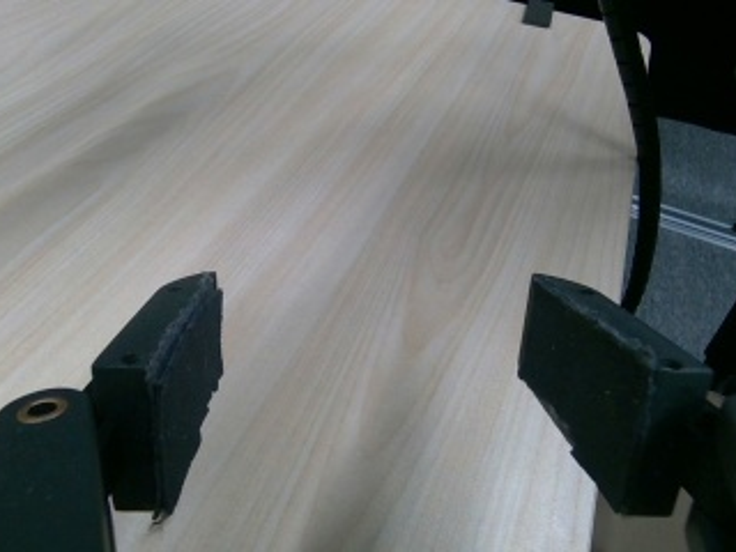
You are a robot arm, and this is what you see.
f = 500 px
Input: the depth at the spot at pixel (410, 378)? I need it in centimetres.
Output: Roughly 18 cm.
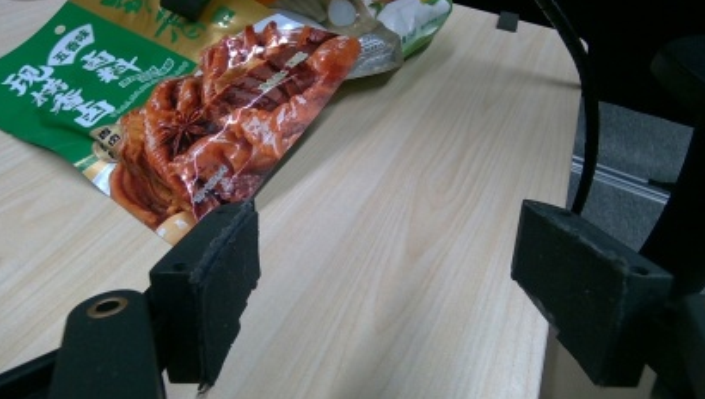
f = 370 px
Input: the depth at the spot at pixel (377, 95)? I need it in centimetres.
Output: Roughly 29 cm.
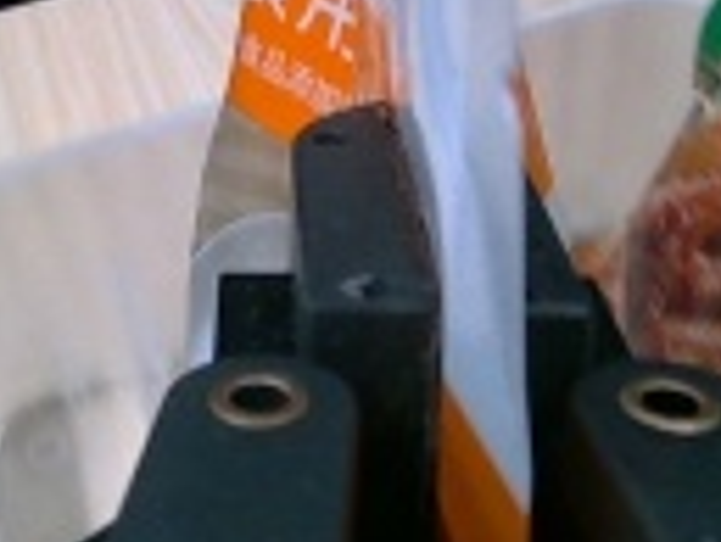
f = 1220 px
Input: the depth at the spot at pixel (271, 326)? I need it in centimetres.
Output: Roughly 9 cm.
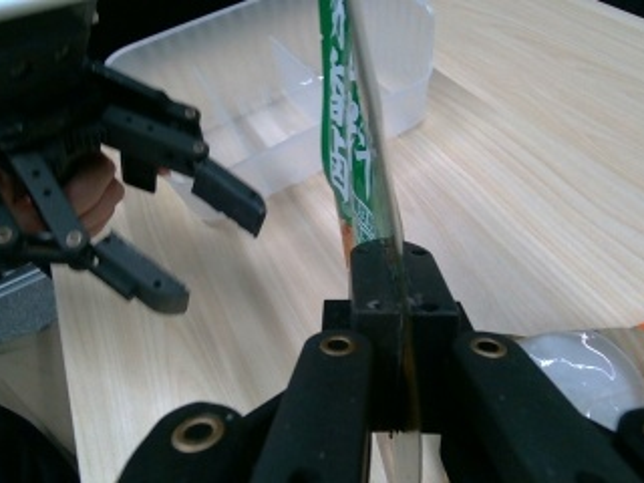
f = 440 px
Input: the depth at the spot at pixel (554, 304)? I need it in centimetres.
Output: Roughly 26 cm.
